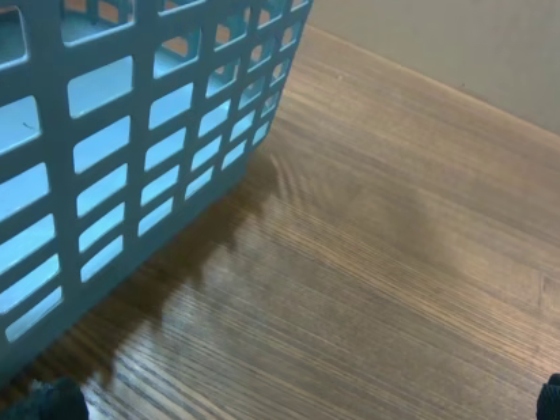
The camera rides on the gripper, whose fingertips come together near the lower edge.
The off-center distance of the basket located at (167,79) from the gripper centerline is 0.054m to the left.
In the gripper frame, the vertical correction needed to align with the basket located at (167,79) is 0.056m up.
